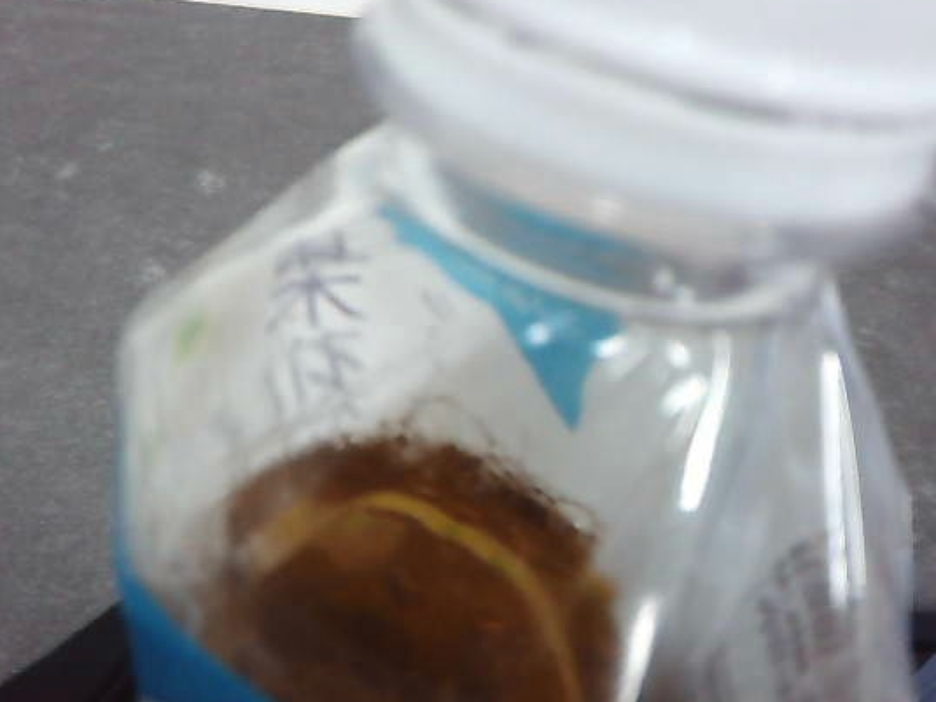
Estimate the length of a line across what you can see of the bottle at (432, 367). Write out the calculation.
True size ≈ 30.8 cm
Edges: (121, 367), (861, 367)
Size in the image = 861 − 121 = 740 px
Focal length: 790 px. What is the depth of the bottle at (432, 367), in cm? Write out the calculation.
Distance = focal length × true size ÷ size in the image = 790 × 30.8 ÷ 740 = 32.9 cm
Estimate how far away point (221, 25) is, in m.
0.508
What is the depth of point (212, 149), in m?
0.406
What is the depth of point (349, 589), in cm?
20.4
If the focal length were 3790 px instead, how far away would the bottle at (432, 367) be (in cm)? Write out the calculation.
Distance = focal length × true size ÷ size in the image = 3790 × 30.8 ÷ 740 = 157.7 cm
